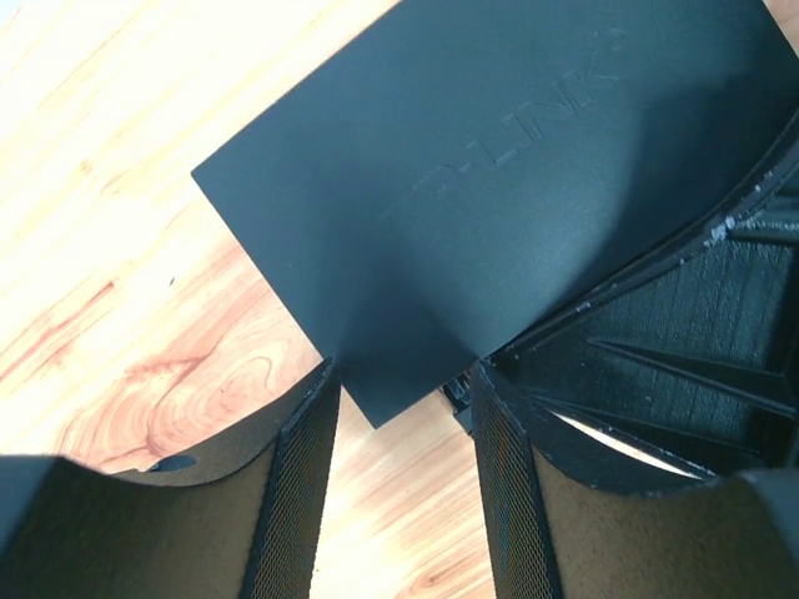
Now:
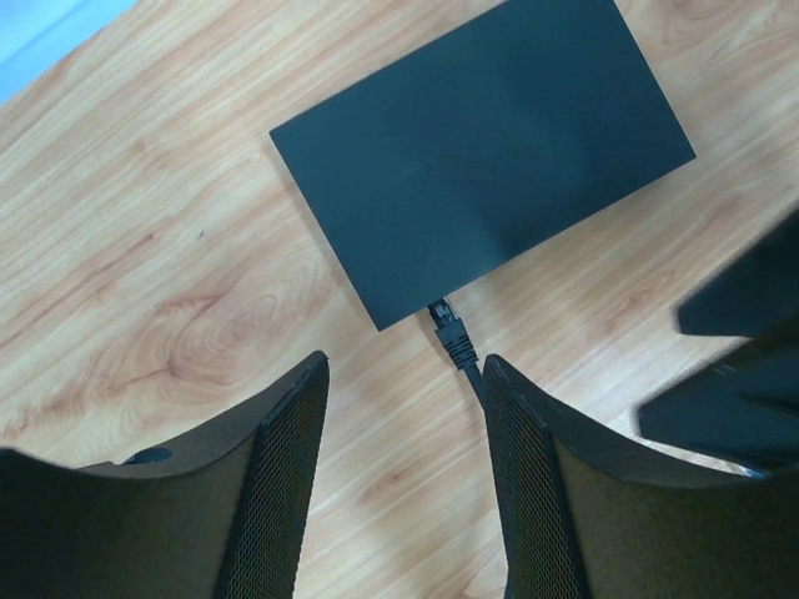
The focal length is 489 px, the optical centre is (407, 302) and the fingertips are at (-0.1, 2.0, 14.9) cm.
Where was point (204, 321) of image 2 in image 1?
[185, 389]
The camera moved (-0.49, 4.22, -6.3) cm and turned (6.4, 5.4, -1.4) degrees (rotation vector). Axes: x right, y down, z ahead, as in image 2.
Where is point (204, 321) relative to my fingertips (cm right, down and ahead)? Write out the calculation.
Match in image 1: (185, 389)
Lens distortion: small
Corrected for the turn = (185, 389) rotated by (-6.4, -5.4, 1.4) degrees = (117, 446)
Disparity in y = 446 − 321 = 125 px
Pixels from centre = 446 − 302 = 144 px
Depth = (focal length × move down − pixels from centre × move ahead) ÷ disparity = (489 × 4.22 − 144 × (-6.3)) ÷ 125 = (2063.58 − (-907.2)) ÷ 125 = 2970.78 ÷ 125 = 23.8 cm
Right of the camera = (x − centre x) × depth ÷ focal length = (204 − 407) × 23.8 ÷ 489 = -9.9 cm
Down from the camera = (y − centre y) × depth ÷ focal length = (321 − 302) × 23.8 ÷ 489 = 0.9 cm
From the fingertips = (right, down, depth) − fingertips = (-9.9, 0.9, 23.8) − (-0.1, 2.0, 14.9) = (-9.8, -1.1, 8.9) cm
Would closing now pinch that exact spot? no
